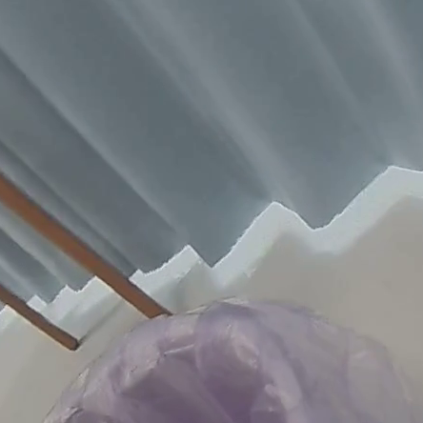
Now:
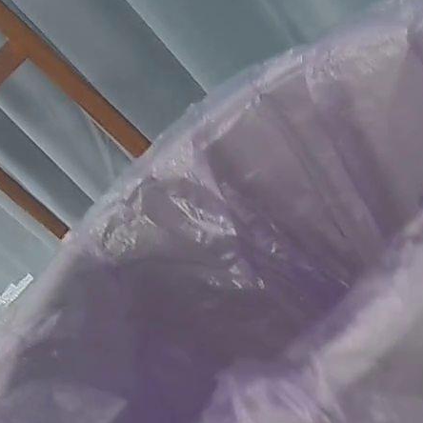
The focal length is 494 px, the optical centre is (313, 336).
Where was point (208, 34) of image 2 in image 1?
[140, 138]
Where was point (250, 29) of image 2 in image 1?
[180, 129]
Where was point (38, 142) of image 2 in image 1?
out of view
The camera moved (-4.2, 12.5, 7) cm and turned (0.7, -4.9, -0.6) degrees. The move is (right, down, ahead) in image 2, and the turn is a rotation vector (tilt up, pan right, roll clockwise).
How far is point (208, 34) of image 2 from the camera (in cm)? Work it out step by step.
Same point in image 1: (140, 138)
Lens distortion: too large to triangulate
Estimated depth ≈ 55.9 cm
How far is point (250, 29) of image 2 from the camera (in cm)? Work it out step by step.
Same point in image 1: (180, 129)
Lens distortion: too large to triangulate
Estimated depth ≈ 57.9 cm
